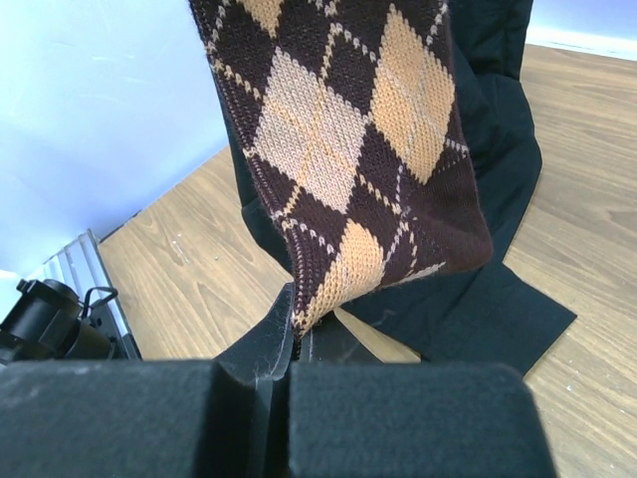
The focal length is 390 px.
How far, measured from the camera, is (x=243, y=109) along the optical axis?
0.103m

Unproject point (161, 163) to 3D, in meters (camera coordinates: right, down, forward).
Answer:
(-0.291, -0.141, 0.711)

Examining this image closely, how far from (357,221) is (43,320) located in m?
0.409

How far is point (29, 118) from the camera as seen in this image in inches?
22.22

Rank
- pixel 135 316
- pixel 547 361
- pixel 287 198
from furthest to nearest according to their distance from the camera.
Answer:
1. pixel 135 316
2. pixel 547 361
3. pixel 287 198

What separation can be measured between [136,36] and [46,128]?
0.196 metres

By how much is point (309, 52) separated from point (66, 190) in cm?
68.2

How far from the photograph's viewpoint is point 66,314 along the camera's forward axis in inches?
16.05

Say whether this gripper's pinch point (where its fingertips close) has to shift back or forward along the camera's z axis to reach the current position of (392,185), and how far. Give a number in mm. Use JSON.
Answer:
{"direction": "back", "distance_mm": 26}

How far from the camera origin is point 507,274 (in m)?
0.372

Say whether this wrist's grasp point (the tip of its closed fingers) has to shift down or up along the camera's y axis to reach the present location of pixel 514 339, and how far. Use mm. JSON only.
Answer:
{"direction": "down", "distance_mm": 65}

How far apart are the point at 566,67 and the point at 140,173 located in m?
0.692

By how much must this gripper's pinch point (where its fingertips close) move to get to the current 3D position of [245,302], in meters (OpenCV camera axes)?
(-0.086, 0.054, 0.324)

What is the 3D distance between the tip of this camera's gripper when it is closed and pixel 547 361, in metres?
0.272

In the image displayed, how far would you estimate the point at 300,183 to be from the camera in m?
0.108

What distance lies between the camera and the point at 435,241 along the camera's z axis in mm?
127

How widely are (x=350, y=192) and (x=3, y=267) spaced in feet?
2.496

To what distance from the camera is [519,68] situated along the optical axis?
1.498 ft

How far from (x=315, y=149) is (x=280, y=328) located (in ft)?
0.164

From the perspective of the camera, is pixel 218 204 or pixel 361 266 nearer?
pixel 361 266

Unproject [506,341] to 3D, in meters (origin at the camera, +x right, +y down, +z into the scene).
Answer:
(0.160, 0.086, 0.335)

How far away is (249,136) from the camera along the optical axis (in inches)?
4.09

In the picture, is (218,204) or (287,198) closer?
(287,198)

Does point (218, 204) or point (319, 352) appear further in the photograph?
point (218, 204)

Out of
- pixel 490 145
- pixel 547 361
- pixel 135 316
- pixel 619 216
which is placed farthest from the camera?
pixel 135 316

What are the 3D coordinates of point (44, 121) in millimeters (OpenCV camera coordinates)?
(-414, -178, 577)

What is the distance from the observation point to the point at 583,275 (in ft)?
1.160
